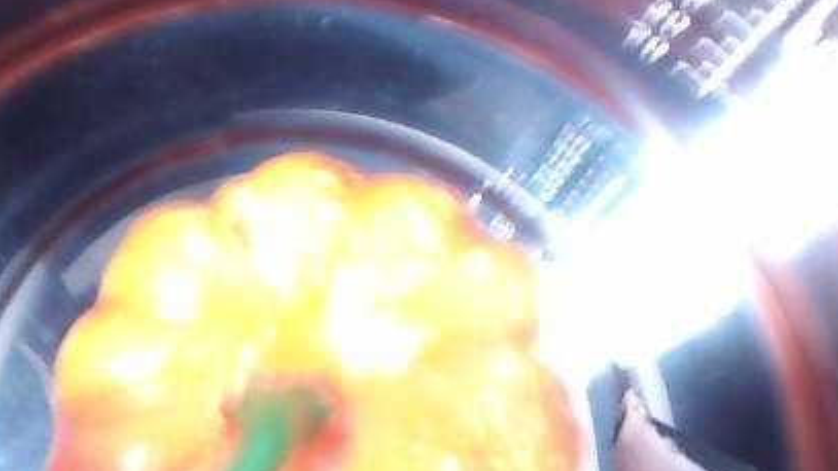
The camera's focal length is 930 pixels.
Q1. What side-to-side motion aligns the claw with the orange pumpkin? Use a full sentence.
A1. Lining my fingers up with the orange pumpkin takes a sideways move of 0.1 inches right.

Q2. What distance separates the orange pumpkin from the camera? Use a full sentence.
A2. Seen from the camera, the orange pumpkin lies at a depth of 4.6 inches.

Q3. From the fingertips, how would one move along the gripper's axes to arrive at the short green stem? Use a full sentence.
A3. Measured from the fingertips in the gripper frame, the short green stem lies 0.1 inches left, 0.6 inches up and 0.8 inches back.

